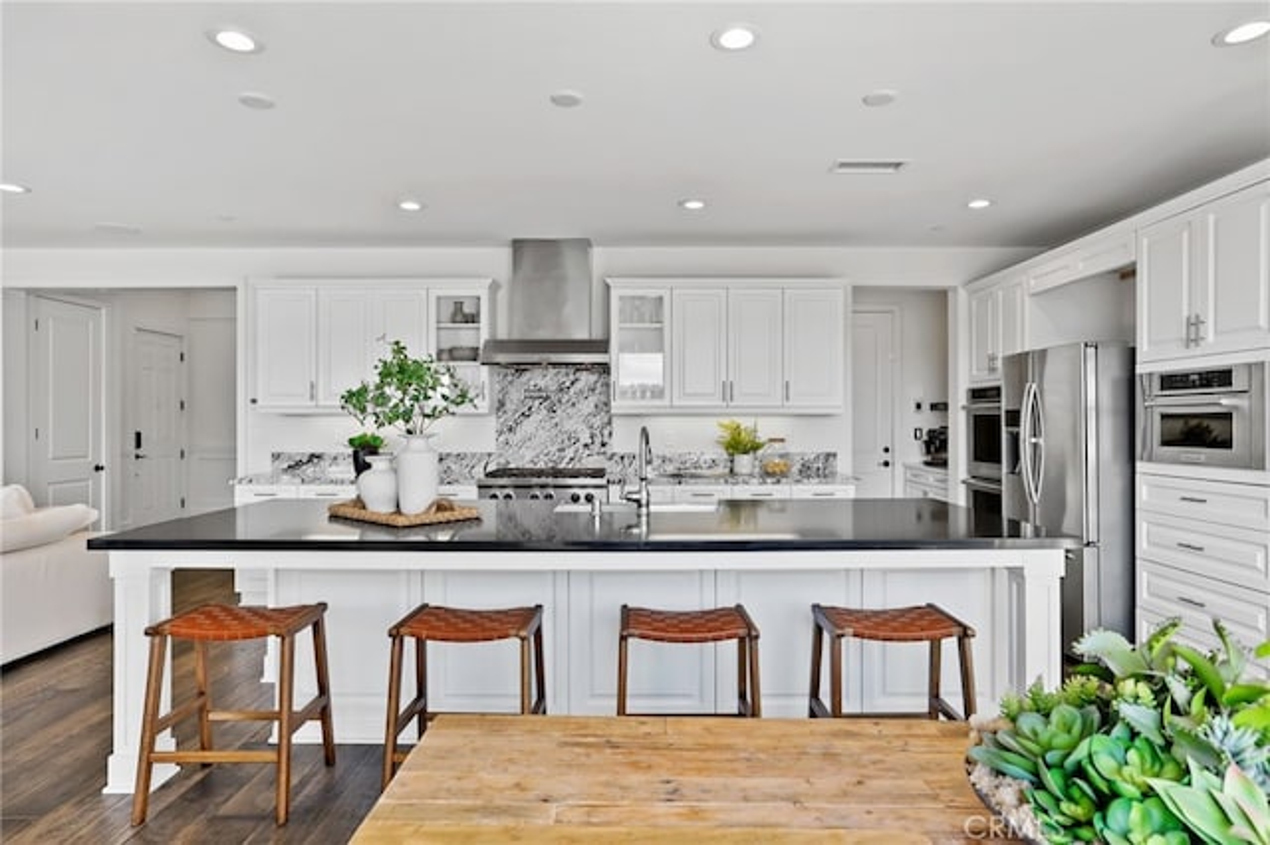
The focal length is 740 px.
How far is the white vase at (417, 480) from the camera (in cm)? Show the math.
Edges: (416, 434), (416, 515)
Actual size ≈ 30.9 cm
Apparent size = 515 - 434 = 81 px
Depth = focal length · actual size / apparent size = 740 · 30.9 / 81 = 282.3 cm
